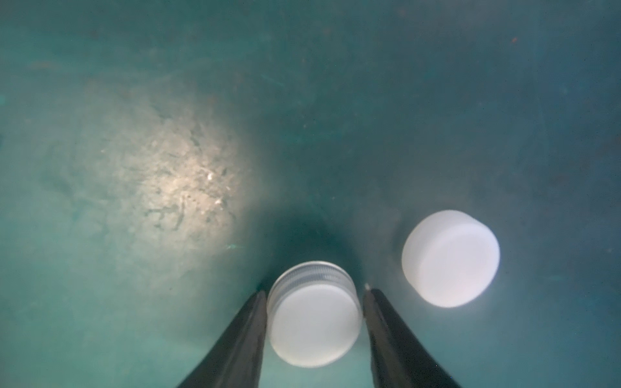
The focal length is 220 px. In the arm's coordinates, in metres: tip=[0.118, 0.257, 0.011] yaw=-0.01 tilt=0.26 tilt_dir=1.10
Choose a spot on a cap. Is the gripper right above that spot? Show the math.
Cap: pixel (314, 329)
Spot straight below the gripper: (312, 305)
Offset right in the image ≈ -0.001 m
Offset up in the image ≈ 0.001 m
Image right, in the arm's axes = (cos(yaw), sin(yaw)) = (cos(-0.01), sin(-0.01)) = (1.000, -0.010)
Image up, in the arm's axes = (-sin(yaw), cos(yaw)) = (0.010, 1.000)
Move = offset right × image right + offset up × image up = -0.001 × (1.000, -0.010) + 0.001 × (0.010, 1.000) = (-0.001, 0.001) m
Goal = tip + move = (0.118, 0.257) + (-0.001, 0.001) = (0.117, 0.258) m
Length of the move = √((-0.001)² + 0.001²) = 0.001 m
Lined up (within 0.02 m)? 0.001 < 0.02, so yes
